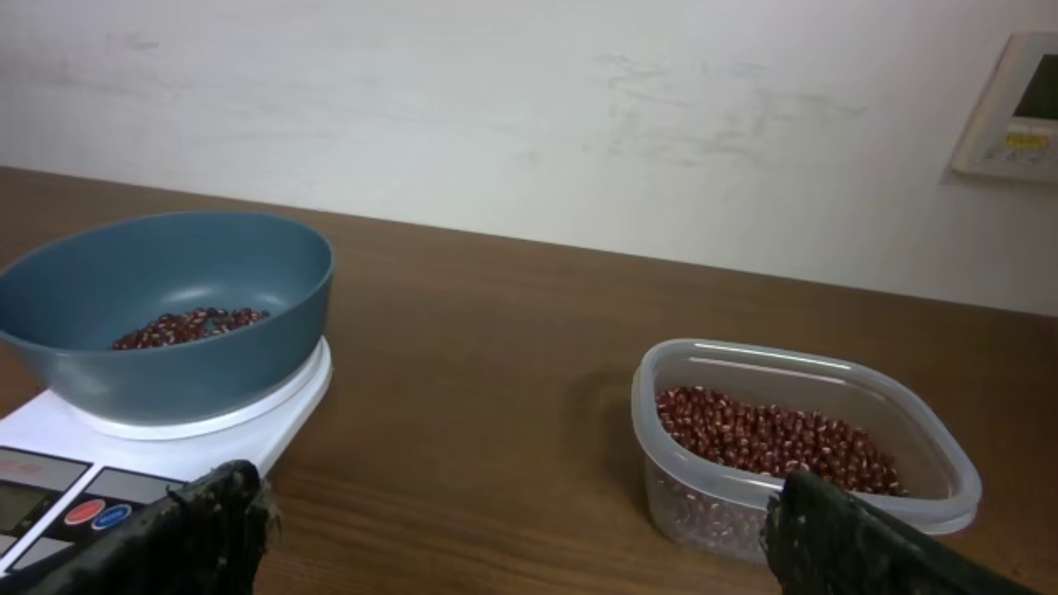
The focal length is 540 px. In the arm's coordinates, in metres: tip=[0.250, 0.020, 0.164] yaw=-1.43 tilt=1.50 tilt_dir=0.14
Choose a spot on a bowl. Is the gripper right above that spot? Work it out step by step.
Bowl: pixel (149, 266)
Going straight down, the gripper lands: below the image
Offset right in the image ~ -0.248 m
Offset up in the image ~ 0.253 m
Image right, in the arm's axes = (cos(yaw), sin(yaw)) = (cos(-1.43), sin(-1.43)) = (0.140, -0.990)
Image up, in the arm's axes = (-sin(yaw), cos(yaw)) = (0.990, 0.140)
Move = offset right * image right + offset up * image up = -0.248 * (0.140, -0.990) + 0.253 * (0.990, 0.140) = (0.216, 0.281) m
Goal = tip + move = (0.250, 0.020) + (0.216, 0.281) = (0.466, 0.301) m
Length of the move = sqrt(0.216**2 + 0.281**2) = 0.354 m
Lined up (within 0.02 m)? 0.354 >= 0.02, so no
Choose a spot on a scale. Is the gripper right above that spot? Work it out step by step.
Scale: pixel (90, 468)
Going straight down, the gripper lands: below the image
Offset right in the image ~ -0.217 m
Offset up in the image ~ 0.131 m
Image right, in the arm's axes = (cos(yaw), sin(yaw)) = (cos(-1.43), sin(-1.43)) = (0.140, -0.990)
Image up, in the arm's axes = (-sin(yaw), cos(yaw)) = (0.990, 0.140)
Move = offset right * image right + offset up * image up = -0.217 * (0.140, -0.990) + 0.131 * (0.990, 0.140) = (0.099, 0.233) m
Goal = tip + move = (0.250, 0.020) + (0.099, 0.233) = (0.349, 0.253) m
Length of the move = sqrt(0.099**2 + 0.233**2) = 0.253 m
Lined up (within 0.02 m)? 0.253 >= 0.02, so no
